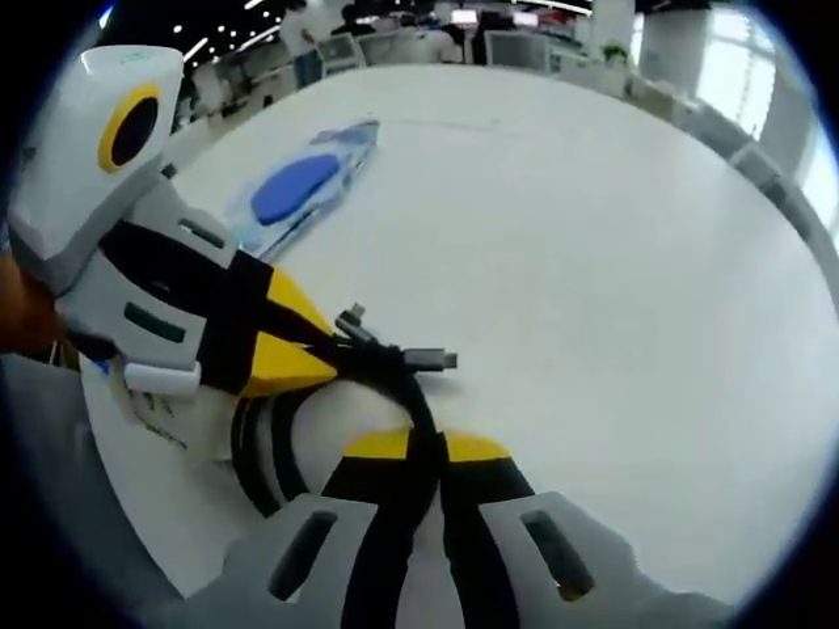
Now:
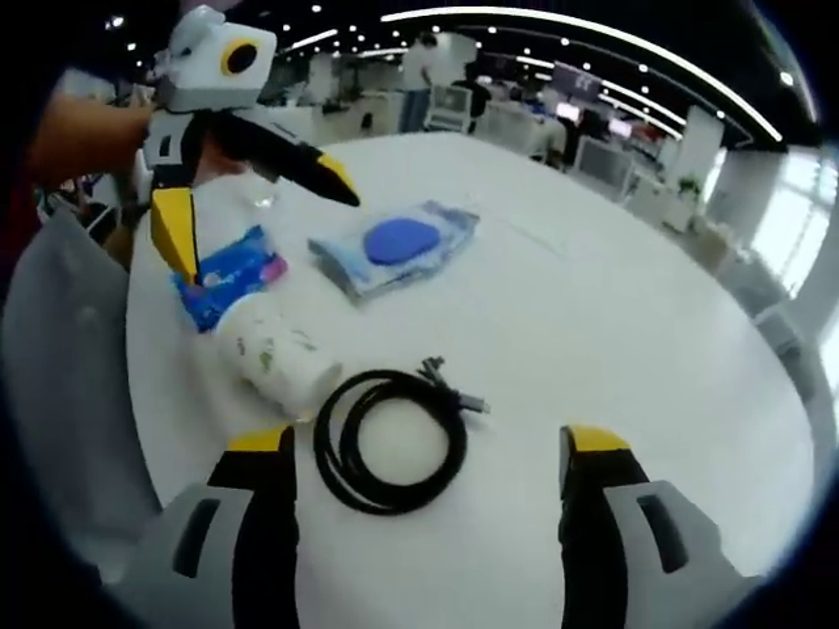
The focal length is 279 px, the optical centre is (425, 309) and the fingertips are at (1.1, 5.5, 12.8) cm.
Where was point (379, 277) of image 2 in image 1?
[272, 236]
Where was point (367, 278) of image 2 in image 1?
[258, 244]
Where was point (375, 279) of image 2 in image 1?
[267, 241]
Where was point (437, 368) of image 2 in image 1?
[357, 324]
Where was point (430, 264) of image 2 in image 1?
[330, 194]
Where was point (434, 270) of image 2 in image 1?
[336, 199]
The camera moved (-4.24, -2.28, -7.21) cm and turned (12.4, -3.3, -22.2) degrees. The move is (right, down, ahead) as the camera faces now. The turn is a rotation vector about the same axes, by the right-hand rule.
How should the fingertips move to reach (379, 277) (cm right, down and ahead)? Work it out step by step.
Match in image 1: (272, 236)
Lens distortion: too large to triangulate
Estimated depth: about 28.8 cm
Right of the camera = (x - centre x) * depth / focal length = (379 - 425) * 28.8 / 279 = -4.7 cm
Down from the camera = (y - centre y) * depth / focal length = (277 - 309) * 28.8 / 279 = -3.3 cm
Offset = (right, down, depth) - fingertips = (-4.7, -3.3, 28.8) - (1.1, 5.5, 12.8) = (-5.8, -8.8, 16.0) cm
Between the fingers? no
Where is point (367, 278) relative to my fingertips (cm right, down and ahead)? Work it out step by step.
Match in image 1: (258, 244)
Lens distortion: too large to triangulate
Estimated depth: about 28.1 cm
Right of the camera = (x - centre x) * depth / focal length = (367 - 425) * 28.1 / 279 = -5.8 cm
Down from the camera = (y - centre y) * depth / focal length = (278 - 309) * 28.1 / 279 = -3.1 cm
Offset = (right, down, depth) - fingertips = (-5.8, -3.1, 28.1) - (1.1, 5.5, 12.8) = (-6.9, -8.6, 15.3) cm
Between the fingers? no
